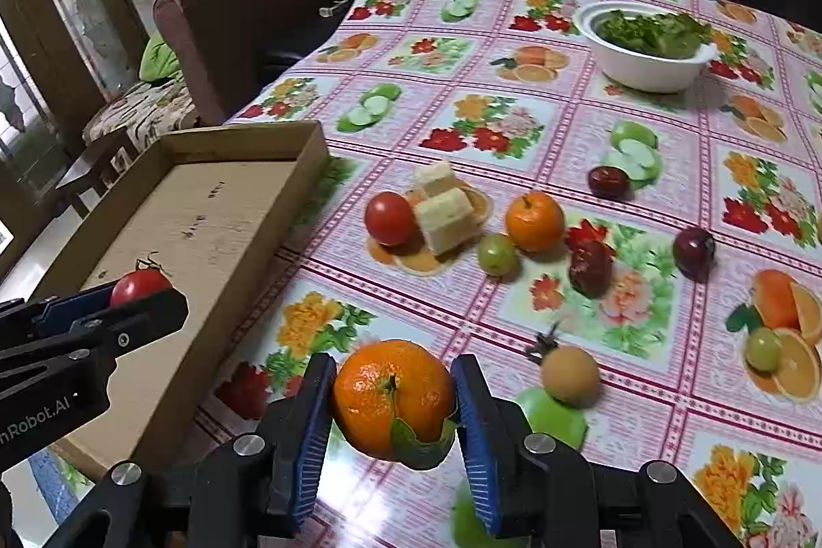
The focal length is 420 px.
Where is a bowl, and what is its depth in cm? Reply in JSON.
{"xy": [645, 73], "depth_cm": 29.5}
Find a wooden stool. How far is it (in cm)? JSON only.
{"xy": [90, 171], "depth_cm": 139.6}
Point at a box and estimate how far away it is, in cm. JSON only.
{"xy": [207, 205], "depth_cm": 33.9}
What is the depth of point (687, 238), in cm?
20.0
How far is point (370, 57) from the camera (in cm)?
47.4
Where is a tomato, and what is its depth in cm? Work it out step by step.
Position in the image: (388, 214)
Edges: (372, 197), (407, 240)
Span in pixels = sqrt((407 - 372)^2 + (240 - 197)^2) = 55 px
Actual span ≈ 3.5 cm
Distance from the camera = focal length * actual span / span in pixels = 420 * 3.5 / 55 = 26.7 cm
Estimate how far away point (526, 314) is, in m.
0.220
